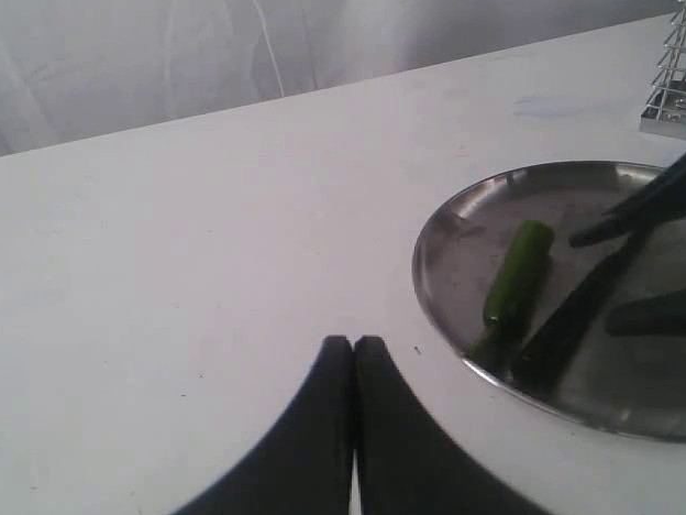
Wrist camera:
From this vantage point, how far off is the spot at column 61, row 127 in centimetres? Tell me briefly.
Somewhere near 70.1 cm.
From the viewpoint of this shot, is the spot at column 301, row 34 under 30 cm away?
No
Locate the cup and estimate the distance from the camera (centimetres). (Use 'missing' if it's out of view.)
missing
